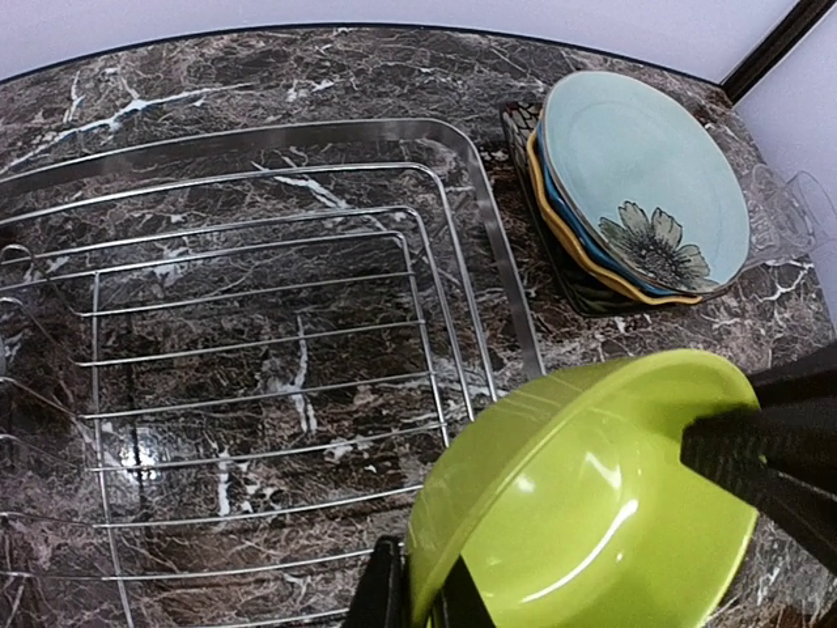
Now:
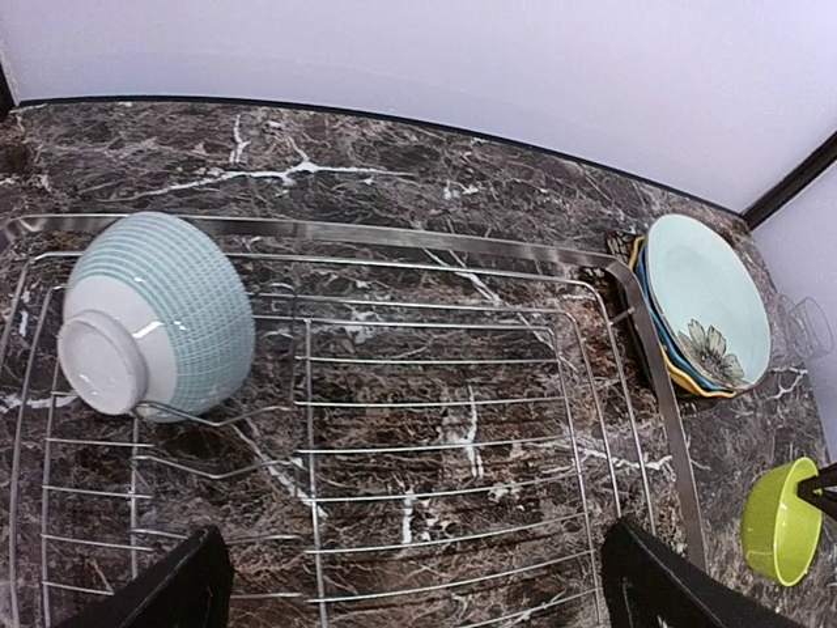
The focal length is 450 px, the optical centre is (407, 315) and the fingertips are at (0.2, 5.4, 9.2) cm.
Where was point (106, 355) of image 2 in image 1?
out of view
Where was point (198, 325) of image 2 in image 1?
out of view
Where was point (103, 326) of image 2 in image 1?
out of view
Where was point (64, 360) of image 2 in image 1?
out of view
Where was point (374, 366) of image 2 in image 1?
[184, 310]
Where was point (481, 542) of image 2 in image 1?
[318, 513]
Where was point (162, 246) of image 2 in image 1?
out of view
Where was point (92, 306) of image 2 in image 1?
out of view
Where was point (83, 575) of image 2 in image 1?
out of view
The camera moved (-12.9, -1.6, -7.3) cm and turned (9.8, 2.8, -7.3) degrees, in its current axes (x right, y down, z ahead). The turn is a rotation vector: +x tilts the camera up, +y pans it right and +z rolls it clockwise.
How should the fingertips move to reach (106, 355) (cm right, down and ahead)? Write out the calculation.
Same point in image 1: out of view, so can't triangulate
Depth by eye ≈ 15.9 cm
Right of the camera ≈ -12.6 cm
Down from the camera ≈ 1.7 cm
From the fingertips = (right, down, depth) − fingertips = (-12.6, 1.7, 15.9) − (0.2, 5.4, 9.2) = (-12.8, -3.7, 6.7) cm
Between the fingers? no
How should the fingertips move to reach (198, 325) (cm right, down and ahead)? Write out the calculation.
Same point in image 1: out of view, so can't triangulate
Depth by eye ≈ 17.9 cm
Right of the camera ≈ -9.0 cm
Down from the camera ≈ 0.4 cm
From the fingertips = (right, down, depth) − fingertips = (-9.0, 0.4, 17.9) − (0.2, 5.4, 9.2) = (-9.2, -5.0, 8.7) cm
Between the fingers? no
